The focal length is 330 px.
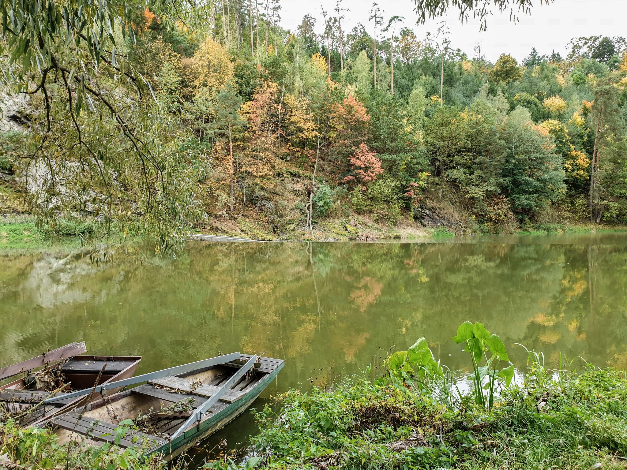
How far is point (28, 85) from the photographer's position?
8.38 feet

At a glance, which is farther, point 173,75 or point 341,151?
point 341,151

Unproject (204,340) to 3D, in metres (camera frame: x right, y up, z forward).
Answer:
(-1.95, -1.89, 5.93)

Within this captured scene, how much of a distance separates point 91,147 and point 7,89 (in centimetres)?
158

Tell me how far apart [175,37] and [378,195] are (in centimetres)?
1845

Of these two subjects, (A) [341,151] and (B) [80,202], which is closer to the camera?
(B) [80,202]

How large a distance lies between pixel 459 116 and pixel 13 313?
29290 millimetres

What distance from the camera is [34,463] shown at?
6.16 ft

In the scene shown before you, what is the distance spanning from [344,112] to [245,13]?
923 inches

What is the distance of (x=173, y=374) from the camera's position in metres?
3.90

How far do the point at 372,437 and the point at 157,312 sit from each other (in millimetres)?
6179

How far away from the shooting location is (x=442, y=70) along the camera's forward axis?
3512 cm

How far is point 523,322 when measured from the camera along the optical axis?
6875 mm

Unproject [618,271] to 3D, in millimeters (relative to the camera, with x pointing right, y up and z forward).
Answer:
(10648, -1268, 11547)

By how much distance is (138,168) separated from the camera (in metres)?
3.71

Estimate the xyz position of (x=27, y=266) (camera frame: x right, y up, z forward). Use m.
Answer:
(-9.76, -1.07, 11.27)

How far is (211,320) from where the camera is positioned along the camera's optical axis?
6910 millimetres

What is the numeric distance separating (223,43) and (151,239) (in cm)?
2952

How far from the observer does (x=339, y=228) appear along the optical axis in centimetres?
2120

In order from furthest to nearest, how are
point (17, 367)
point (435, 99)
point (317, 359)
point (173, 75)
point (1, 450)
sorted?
1. point (435, 99)
2. point (173, 75)
3. point (317, 359)
4. point (17, 367)
5. point (1, 450)

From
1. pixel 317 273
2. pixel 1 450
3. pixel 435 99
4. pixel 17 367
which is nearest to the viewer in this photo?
pixel 1 450

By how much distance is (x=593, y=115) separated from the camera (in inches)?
1127

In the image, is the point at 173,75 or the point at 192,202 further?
the point at 173,75
